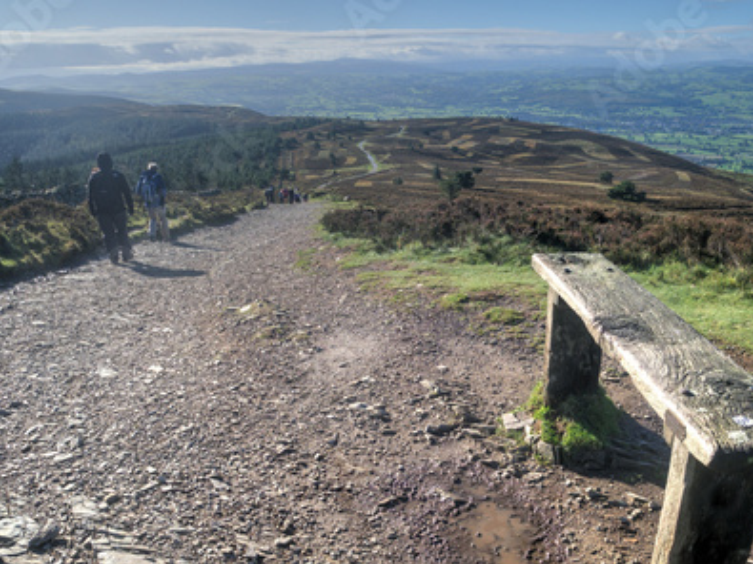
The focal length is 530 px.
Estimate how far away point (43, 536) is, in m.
4.01
